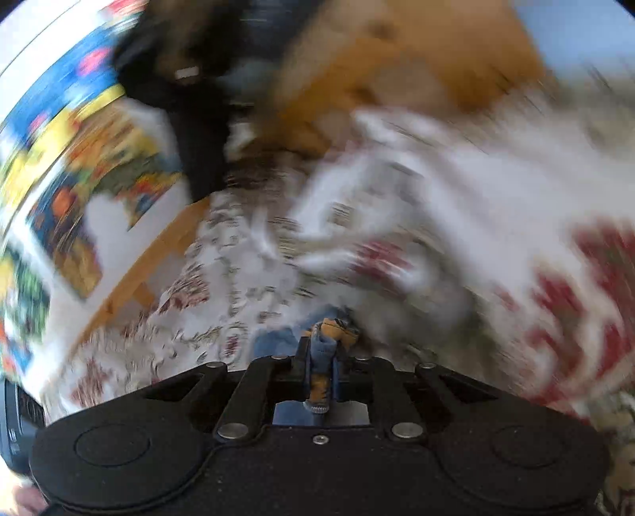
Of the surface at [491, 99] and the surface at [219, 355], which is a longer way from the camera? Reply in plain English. My answer is the surface at [219, 355].
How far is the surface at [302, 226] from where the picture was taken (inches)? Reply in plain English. Estimated at 11.2 inches.
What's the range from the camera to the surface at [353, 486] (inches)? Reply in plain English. I'd say 1.6 inches.
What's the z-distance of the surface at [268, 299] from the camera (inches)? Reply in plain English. Roughly 14.9 inches.
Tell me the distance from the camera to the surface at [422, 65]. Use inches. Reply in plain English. About 9.7 inches.
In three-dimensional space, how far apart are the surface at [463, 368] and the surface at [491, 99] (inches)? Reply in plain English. approx 10.0 inches
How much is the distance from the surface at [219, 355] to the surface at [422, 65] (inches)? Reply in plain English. I'd say 17.1 inches.
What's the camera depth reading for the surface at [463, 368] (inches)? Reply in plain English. Its depth is about 5.1 inches.
